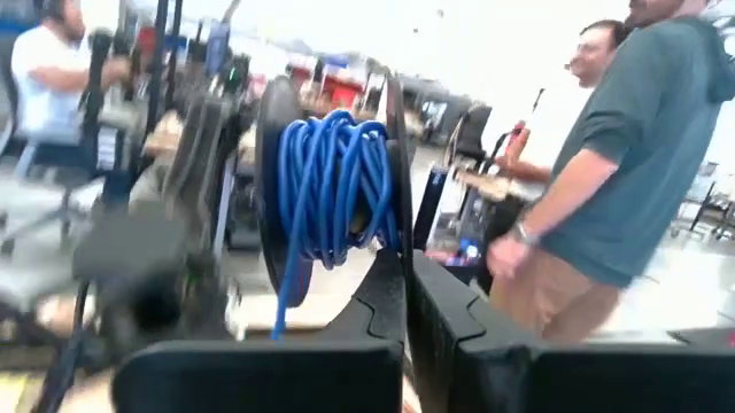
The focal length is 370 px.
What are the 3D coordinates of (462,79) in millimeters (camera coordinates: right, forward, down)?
(1247, 4786, -1602)

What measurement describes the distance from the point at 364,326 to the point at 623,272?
4.356 ft

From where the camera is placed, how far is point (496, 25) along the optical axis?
4419 mm

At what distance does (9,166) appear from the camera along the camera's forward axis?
2019mm

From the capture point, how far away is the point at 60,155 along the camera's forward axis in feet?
6.558

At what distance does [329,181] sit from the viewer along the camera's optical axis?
108mm

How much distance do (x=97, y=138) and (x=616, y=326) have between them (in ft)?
12.303

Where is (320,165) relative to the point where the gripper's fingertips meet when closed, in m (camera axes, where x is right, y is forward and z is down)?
(-0.024, 0.001, -0.030)

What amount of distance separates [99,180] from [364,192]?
2480mm

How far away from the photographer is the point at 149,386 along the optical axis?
3.4cm

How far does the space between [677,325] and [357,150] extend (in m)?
4.085

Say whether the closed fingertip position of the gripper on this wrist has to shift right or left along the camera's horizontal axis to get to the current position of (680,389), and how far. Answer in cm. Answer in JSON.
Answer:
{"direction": "right", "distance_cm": 1.9}

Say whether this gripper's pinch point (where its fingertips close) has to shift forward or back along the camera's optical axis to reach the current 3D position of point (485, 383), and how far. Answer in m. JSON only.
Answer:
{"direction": "back", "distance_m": 0.060}

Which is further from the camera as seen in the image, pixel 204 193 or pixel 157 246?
pixel 204 193

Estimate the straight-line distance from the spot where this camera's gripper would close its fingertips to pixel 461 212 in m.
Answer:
3.658

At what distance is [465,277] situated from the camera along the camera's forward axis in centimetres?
247.8

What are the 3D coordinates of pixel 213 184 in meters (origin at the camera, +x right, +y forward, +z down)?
(-0.166, 0.400, -0.020)

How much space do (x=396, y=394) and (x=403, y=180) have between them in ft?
0.228

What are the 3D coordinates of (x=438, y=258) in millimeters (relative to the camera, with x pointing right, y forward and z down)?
(469, 2413, 365)

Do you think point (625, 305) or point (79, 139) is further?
point (625, 305)

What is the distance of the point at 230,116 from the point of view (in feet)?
1.513

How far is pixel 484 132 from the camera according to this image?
148.85 inches

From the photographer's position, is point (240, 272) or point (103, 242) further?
point (240, 272)

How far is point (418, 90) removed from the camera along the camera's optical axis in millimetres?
5065

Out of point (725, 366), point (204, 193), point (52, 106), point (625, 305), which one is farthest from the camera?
point (625, 305)

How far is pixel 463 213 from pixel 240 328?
10.452ft

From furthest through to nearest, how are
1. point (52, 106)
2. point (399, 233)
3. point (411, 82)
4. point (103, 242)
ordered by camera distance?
1. point (411, 82)
2. point (52, 106)
3. point (103, 242)
4. point (399, 233)
